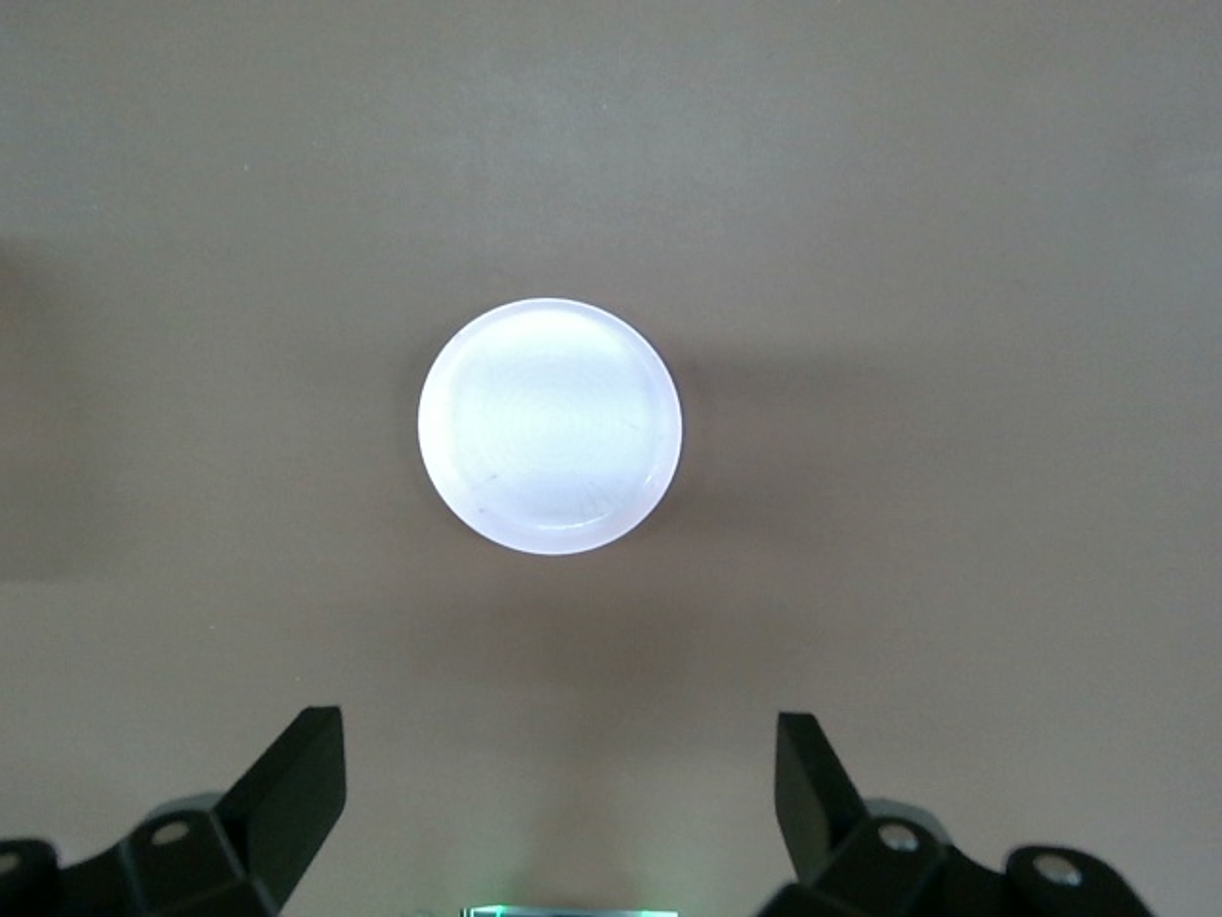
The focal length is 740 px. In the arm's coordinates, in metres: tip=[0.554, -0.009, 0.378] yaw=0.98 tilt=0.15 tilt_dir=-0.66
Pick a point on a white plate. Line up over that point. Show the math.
White plate: at (548, 402)
Where the gripper would land: (600, 409)
Gap right in the picture ≈ -0.037 m
Gap up in the picture ≈ 0.005 m
Picture right, in the arm's axes = (cos(yaw), sin(yaw)) = (cos(0.98), sin(0.98)) = (0.557, 0.830)
Picture up, in the arm's axes = (-sin(yaw), cos(yaw)) = (-0.830, 0.557)
Move = gap right × picture right + gap up × picture up = -0.037 × (0.557, 0.830) + 0.005 × (-0.830, 0.557) = (-0.025, -0.028) m
New position = tip + move = (0.554, -0.009) + (-0.025, -0.028) = (0.529, -0.037) m
Length of the move = √((-0.025)² + (-0.028)²) = 0.038 m
Lined up to begin with (within 0.02 m)? 0.038 ≥ 0.02, so no
